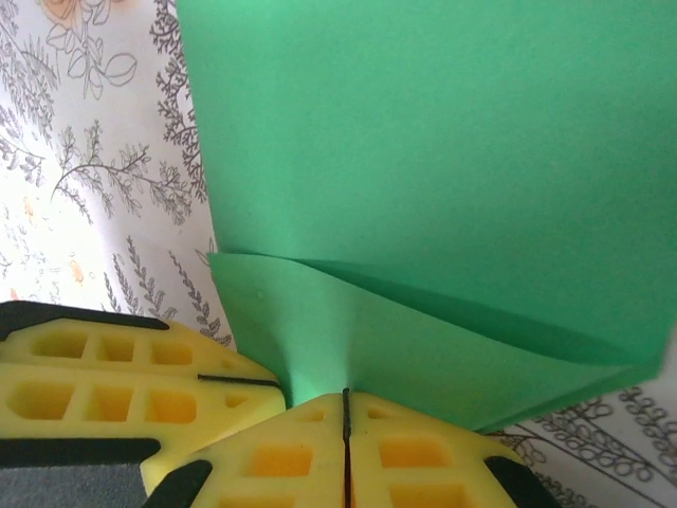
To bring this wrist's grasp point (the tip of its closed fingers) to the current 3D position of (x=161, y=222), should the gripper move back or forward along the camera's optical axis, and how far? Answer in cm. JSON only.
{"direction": "forward", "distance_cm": 3.6}

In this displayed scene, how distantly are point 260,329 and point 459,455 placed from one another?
0.194 feet

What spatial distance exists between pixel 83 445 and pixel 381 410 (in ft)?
0.176

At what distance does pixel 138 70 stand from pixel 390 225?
0.294ft

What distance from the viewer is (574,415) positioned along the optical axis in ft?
0.203

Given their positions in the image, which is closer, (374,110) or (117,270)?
(374,110)

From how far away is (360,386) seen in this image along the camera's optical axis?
0.088m

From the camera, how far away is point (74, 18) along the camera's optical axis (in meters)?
0.130

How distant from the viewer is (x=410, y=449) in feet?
0.233

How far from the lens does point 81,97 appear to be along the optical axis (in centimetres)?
14.1

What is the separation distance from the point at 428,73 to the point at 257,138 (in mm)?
41

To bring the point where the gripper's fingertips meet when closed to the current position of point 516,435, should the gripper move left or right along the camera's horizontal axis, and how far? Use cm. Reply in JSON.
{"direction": "right", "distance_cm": 2.8}

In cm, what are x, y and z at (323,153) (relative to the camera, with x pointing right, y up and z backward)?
(-0.4, 1.9, -7.9)

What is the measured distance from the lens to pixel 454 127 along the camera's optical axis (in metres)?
0.062

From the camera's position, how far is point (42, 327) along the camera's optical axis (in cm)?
9.6

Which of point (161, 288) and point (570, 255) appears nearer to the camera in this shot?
point (570, 255)

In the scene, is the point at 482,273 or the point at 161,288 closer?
the point at 482,273

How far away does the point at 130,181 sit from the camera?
0.135 meters

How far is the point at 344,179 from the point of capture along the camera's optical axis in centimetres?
7.7

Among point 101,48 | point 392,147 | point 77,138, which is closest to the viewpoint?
point 392,147

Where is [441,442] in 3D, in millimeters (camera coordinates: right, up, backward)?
(16, -31, -68)

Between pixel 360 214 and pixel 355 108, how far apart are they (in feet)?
0.061

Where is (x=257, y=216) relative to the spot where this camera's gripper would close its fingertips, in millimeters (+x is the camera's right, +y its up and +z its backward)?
(-20, 44, -2)

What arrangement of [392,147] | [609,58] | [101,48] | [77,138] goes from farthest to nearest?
[77,138], [101,48], [392,147], [609,58]

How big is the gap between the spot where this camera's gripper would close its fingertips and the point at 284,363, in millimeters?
21

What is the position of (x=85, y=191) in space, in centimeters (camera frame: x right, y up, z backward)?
(-10.2, 2.5, -16.2)

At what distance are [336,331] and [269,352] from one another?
0.028 meters
